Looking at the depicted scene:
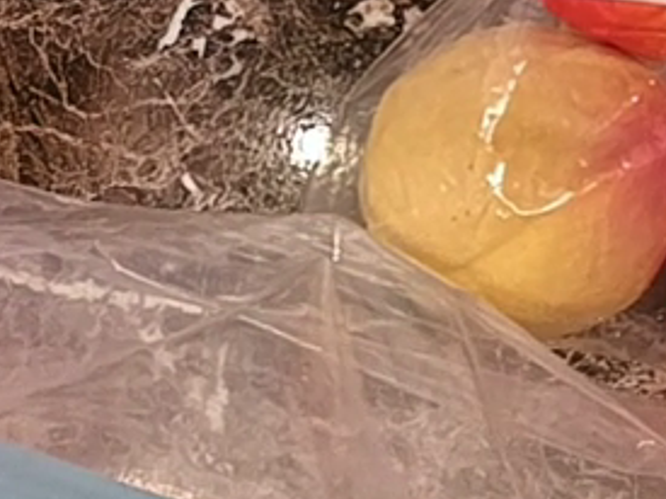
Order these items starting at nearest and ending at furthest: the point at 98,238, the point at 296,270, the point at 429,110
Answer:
the point at 429,110 < the point at 296,270 < the point at 98,238

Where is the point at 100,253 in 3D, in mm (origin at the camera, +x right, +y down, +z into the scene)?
(-80, 2, 278)

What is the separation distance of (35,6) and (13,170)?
67mm

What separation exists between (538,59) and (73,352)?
187 mm

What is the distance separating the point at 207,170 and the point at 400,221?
11.2cm

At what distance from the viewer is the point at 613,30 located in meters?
0.153

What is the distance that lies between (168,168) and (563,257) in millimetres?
158

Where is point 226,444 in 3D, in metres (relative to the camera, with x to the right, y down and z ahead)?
(-0.033, 0.059, 0.248)

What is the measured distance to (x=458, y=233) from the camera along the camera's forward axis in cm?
17.0

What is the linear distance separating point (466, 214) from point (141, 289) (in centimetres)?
13.7

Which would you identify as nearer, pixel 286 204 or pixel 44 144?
pixel 286 204

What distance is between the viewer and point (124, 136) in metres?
0.287

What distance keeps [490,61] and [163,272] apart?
0.464 feet

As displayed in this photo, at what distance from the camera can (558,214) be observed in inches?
6.31

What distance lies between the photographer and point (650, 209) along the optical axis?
0.161 meters

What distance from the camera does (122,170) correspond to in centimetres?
28.6

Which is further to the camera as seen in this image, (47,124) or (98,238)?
(47,124)

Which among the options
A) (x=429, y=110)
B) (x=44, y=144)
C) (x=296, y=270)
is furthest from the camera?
(x=44, y=144)

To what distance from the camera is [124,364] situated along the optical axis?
26.6 cm

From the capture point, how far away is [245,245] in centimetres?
25.9

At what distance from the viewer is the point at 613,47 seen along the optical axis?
0.158 metres

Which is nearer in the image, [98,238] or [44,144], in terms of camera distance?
[98,238]

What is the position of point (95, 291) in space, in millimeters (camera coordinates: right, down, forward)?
(-81, 15, 275)
